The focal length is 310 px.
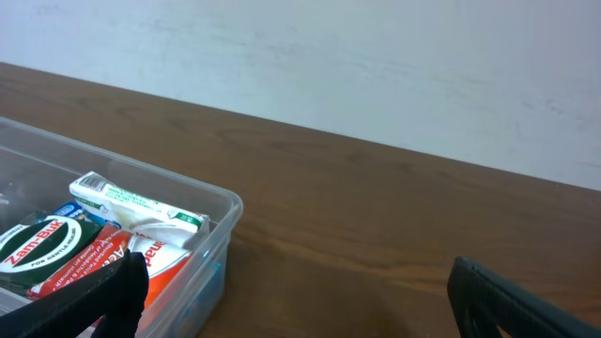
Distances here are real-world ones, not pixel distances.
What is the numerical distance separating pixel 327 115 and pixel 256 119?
14.1 cm

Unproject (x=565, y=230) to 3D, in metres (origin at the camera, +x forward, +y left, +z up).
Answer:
(0.437, -0.388, -0.091)

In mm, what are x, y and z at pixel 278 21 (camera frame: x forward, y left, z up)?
(529, 34, 255)

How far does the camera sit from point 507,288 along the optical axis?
0.072m

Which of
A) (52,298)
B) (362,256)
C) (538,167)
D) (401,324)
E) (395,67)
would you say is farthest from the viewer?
(538,167)

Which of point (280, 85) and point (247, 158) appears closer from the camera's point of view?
point (247, 158)

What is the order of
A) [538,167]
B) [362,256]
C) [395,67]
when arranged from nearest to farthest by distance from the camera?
1. [362,256]
2. [395,67]
3. [538,167]

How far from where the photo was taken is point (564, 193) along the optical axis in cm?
53.4

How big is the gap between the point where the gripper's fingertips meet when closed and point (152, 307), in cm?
11.8

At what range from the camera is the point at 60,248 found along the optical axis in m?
0.217

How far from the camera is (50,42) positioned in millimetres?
646

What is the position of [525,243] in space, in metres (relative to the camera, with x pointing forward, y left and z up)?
(0.397, -0.299, -0.100)

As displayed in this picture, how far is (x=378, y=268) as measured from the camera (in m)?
0.325

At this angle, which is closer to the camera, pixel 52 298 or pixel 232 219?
pixel 52 298

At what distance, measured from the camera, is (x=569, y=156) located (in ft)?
1.779

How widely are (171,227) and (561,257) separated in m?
0.461

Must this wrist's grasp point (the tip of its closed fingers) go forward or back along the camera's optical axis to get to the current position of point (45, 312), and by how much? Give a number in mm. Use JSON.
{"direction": "back", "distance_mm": 35}

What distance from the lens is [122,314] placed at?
0.084 m

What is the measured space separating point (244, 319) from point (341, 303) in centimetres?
8.9

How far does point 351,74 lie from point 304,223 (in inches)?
12.08

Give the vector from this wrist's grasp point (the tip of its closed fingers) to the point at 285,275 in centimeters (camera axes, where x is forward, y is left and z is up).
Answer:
(20.7, 1.2, -7.2)

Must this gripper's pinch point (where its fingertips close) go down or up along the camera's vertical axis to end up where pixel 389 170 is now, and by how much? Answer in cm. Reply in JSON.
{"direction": "up", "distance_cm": 3.0}

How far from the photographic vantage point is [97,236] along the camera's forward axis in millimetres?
230

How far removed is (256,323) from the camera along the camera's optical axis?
25.7 centimetres

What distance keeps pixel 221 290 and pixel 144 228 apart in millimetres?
90

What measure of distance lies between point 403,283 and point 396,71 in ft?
1.194

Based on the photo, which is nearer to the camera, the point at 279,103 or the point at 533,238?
the point at 533,238
